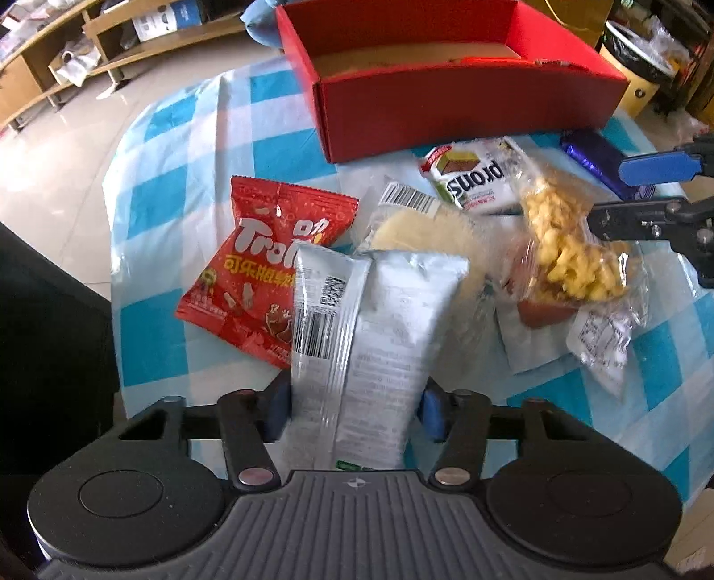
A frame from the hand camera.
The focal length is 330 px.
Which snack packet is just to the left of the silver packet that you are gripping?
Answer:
The red Trolli bag is just to the left of the silver packet.
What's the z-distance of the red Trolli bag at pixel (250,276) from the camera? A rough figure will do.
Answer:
17 cm.
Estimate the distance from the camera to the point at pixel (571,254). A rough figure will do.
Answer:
14 cm.
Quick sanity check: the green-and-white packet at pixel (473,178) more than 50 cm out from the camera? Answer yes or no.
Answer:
No.
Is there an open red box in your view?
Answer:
Yes, there is.
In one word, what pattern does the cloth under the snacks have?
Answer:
Checked
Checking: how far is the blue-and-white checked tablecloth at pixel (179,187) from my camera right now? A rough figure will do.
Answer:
22 cm.
